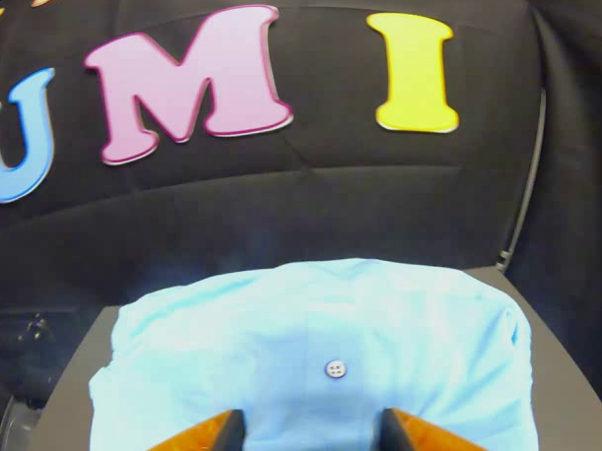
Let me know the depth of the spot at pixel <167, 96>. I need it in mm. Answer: 492 mm
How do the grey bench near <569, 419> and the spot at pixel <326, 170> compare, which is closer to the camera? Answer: the grey bench near <569, 419>
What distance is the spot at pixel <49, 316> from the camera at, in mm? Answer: 288 mm
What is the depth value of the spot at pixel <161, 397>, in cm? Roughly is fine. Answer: 13 cm
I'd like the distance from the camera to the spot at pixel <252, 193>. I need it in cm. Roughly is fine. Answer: 57 cm
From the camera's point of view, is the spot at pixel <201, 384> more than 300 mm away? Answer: no
